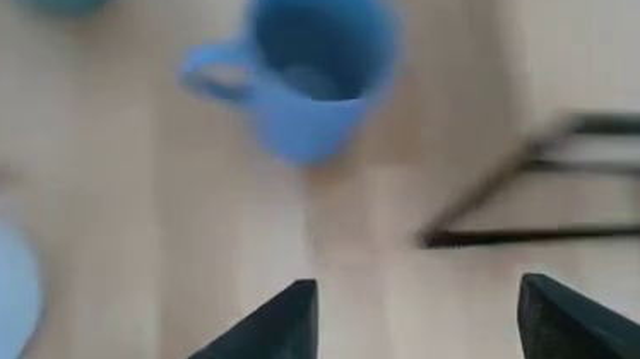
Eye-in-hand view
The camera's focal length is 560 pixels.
Q: To shift a zoomed-in viewing window from the handle over to the mug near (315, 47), would the window move left or right?
A: right
Q: If the hand sits mid-frame, which side of it, right or left, has less room to spare because of the handle?
A: left
